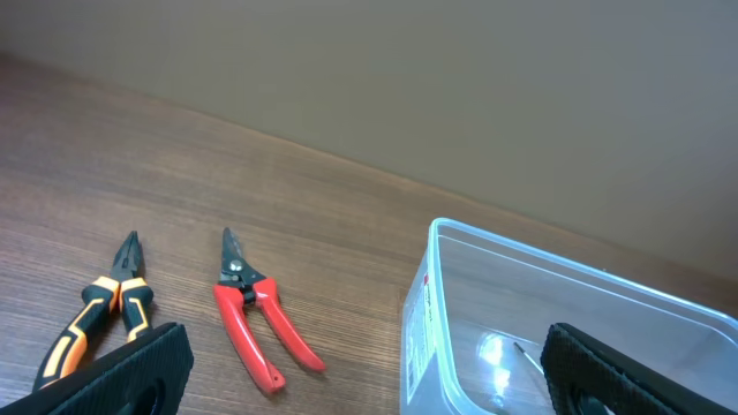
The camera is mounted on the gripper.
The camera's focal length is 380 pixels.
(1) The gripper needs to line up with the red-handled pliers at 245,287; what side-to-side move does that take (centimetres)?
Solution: 10.3cm left.
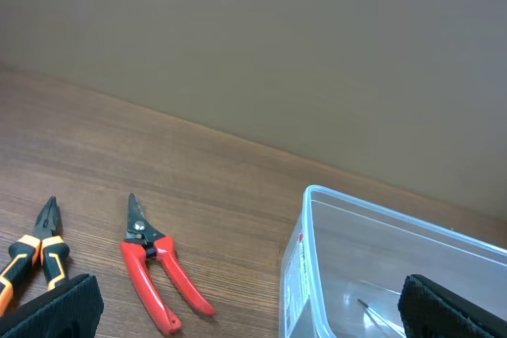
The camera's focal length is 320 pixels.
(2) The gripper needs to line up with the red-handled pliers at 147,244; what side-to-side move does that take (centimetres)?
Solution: 10.3cm left.
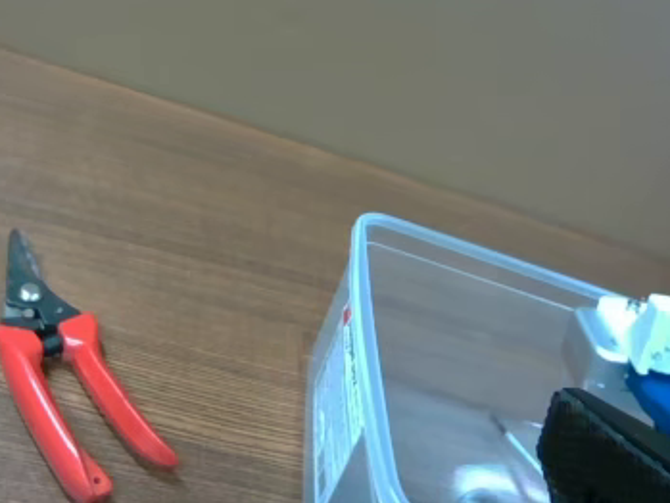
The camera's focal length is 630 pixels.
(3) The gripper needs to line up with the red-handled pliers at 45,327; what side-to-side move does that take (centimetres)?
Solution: 10.3cm left.
